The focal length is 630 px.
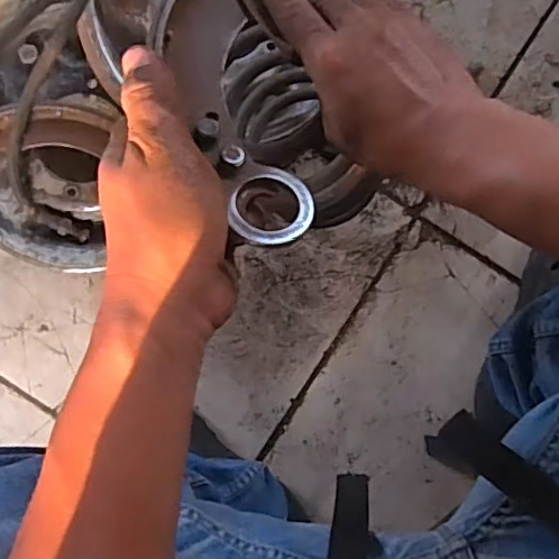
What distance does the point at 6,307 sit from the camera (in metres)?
0.711

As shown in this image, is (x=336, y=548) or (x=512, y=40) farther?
(x=512, y=40)

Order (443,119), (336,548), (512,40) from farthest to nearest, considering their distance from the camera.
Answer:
(512,40) > (336,548) > (443,119)

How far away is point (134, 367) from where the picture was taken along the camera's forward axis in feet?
0.823

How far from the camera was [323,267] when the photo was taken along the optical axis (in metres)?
0.693

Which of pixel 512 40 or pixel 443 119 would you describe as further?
pixel 512 40

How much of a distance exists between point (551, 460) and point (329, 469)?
0.368 meters

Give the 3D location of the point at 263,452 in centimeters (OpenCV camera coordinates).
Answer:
(-1.7, 19.5, 69.3)

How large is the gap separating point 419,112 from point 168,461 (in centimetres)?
20.3

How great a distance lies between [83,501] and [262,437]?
1.505ft

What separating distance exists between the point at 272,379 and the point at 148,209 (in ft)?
1.527

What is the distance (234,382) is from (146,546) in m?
0.433

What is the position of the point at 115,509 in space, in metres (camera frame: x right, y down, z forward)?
(-0.066, 0.093, 0.253)

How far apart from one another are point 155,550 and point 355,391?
1.478ft

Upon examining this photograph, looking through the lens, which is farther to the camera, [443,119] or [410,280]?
[410,280]

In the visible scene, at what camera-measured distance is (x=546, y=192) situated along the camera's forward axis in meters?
0.284

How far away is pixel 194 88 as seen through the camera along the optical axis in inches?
12.95

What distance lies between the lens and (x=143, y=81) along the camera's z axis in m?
0.274

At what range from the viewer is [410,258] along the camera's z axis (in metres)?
0.695

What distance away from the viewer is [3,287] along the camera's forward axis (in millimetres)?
708

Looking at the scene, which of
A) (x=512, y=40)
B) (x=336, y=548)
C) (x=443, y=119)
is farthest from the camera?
(x=512, y=40)

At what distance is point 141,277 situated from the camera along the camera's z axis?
254 mm

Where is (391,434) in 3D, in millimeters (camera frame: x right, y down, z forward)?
(125, 175, 691)
